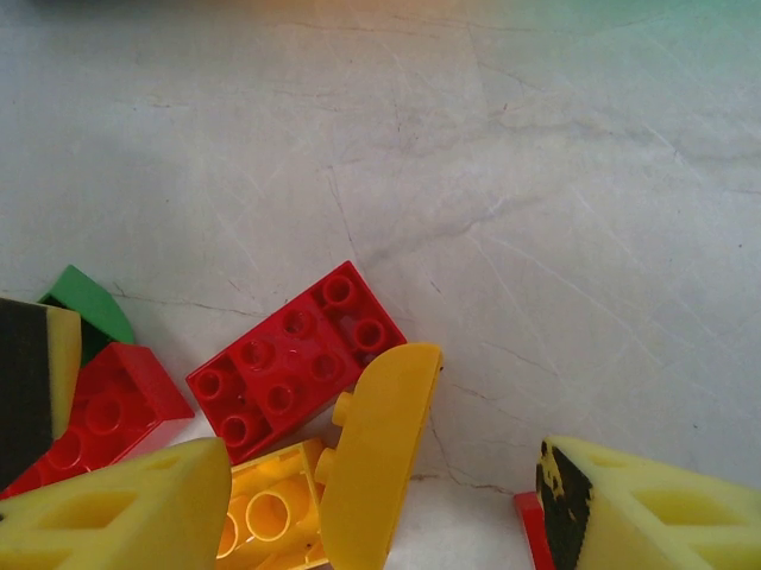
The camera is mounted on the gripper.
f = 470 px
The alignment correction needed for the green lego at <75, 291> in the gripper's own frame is 10 cm to the left and 0 cm up.
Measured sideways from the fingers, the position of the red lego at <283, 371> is 3 cm to the left.
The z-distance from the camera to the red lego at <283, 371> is 14 cm.
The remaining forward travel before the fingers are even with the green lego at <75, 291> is 7 cm.
